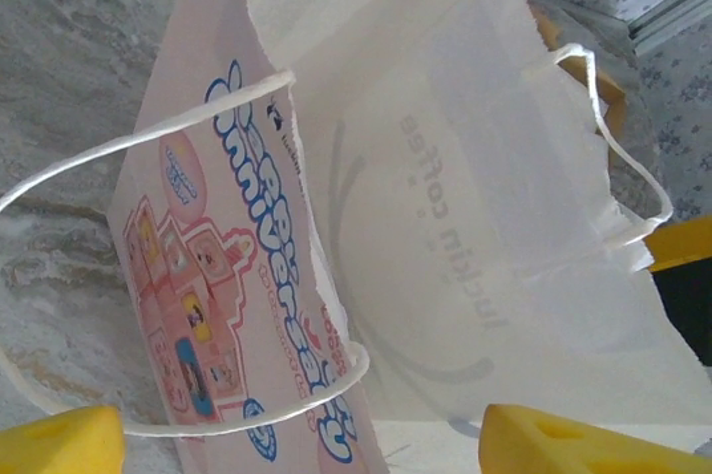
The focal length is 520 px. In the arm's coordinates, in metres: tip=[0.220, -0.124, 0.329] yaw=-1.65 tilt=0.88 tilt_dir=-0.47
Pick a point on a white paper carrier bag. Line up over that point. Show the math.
White paper carrier bag: pixel (465, 246)
Spot straight below the gripper: (114, 431)
Gap right in the picture ≈ 0.125 m
Gap up in the picture ≈ 0.082 m
Picture right, in the arm's axes = (cos(yaw), sin(yaw)) = (cos(-1.65), sin(-1.65)) = (-0.079, -0.997)
Picture up, in the arm's axes = (-sin(yaw), cos(yaw)) = (0.997, -0.079)
Move = gap right · picture right + gap up · picture up = 0.125 · (-0.079, -0.997) + 0.082 · (0.997, -0.079) = (0.072, -0.131) m
Target = tip + move = (0.220, -0.124) + (0.072, -0.131) = (0.292, -0.255) m
Length of the move = √(0.072² + (-0.131)²) = 0.149 m
Lined up to begin with (within 0.02 m)? 0.149 ≥ 0.02, so no
